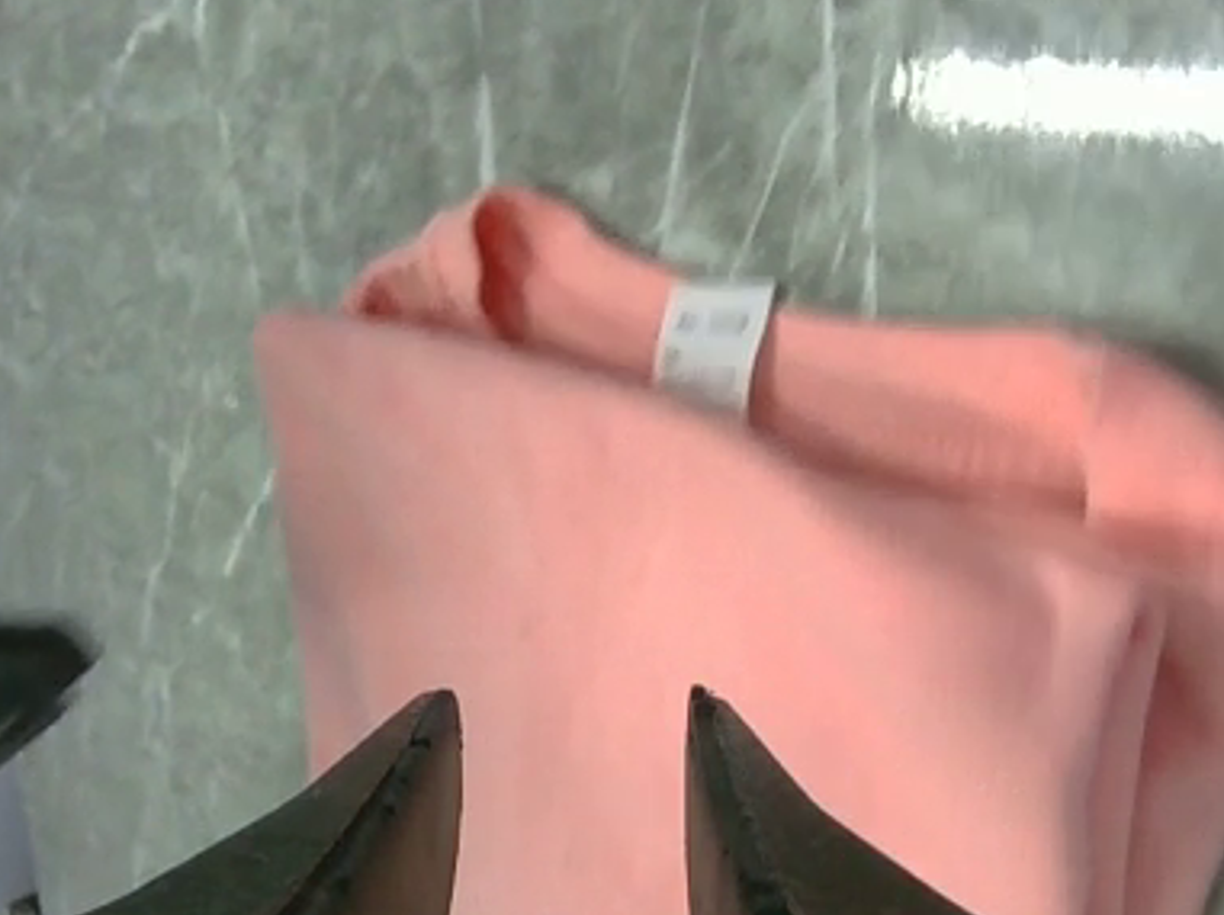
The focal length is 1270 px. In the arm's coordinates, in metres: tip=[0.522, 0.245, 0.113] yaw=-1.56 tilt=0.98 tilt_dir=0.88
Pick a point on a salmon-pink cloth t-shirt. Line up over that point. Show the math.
Salmon-pink cloth t-shirt: at (991, 573)
Going straight down, the gripper lands at: (919, 597)
Error right in the picture: about 0.011 m
Error up in the picture: about 0.006 m
Picture right, in the arm's axes = (cos(yaw), sin(yaw)) = (cos(-1.56), sin(-1.56)) = (0.011, -1.000)
Picture up, in the arm's axes = (-sin(yaw), cos(yaw)) = (1.000, 0.011)
Move = error right * picture right + error up * picture up = 0.011 * (0.011, -1.000) + 0.006 * (1.000, 0.011) = (0.006, -0.011) m
Goal = tip + move = (0.522, 0.245) + (0.006, -0.011) = (0.528, 0.234) m
Distance to move = sqrt(0.006^2 + (-0.011)^2) = 0.013 m
Lined up before the move (within 0.02 m)? 0.013 < 0.02, so yes
